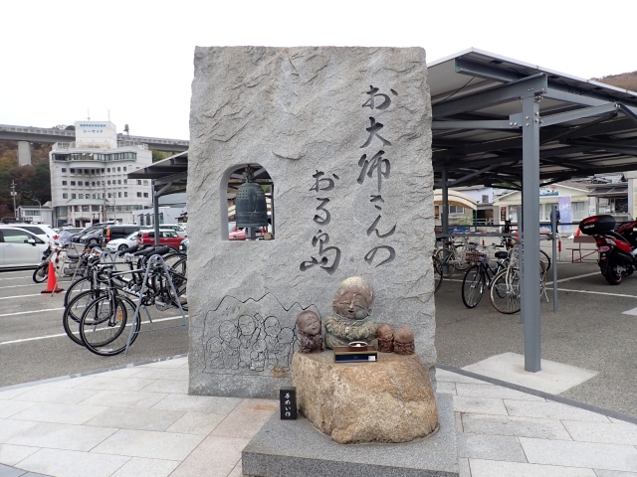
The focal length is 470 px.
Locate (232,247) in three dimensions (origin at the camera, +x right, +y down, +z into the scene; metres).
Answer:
(-0.77, 0.08, 4.16)

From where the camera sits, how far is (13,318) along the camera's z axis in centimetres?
807

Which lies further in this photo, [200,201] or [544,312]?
[544,312]

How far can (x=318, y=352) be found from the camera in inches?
133

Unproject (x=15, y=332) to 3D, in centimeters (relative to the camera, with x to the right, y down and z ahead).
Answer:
(-460, 143, 708)

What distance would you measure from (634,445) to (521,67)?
347 centimetres

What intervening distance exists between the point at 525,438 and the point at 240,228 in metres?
3.01

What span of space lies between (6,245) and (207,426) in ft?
46.8

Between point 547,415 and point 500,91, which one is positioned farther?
point 500,91

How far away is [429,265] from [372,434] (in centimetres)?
153

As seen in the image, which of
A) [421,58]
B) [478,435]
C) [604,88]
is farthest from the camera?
[604,88]

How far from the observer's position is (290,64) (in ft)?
13.3

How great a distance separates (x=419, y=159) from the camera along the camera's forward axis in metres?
3.89

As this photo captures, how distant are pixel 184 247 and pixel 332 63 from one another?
1314cm

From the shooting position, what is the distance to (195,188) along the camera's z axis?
13.8ft

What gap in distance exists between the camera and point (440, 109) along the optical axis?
598 cm

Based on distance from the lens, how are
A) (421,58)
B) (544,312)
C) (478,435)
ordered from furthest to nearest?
1. (544,312)
2. (421,58)
3. (478,435)

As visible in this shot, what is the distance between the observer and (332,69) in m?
3.99

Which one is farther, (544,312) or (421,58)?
(544,312)

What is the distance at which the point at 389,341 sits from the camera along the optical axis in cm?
328

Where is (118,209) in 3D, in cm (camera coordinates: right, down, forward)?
(-2772, -408, 6481)

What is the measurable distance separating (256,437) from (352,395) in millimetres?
663

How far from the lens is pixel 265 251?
4.11 meters
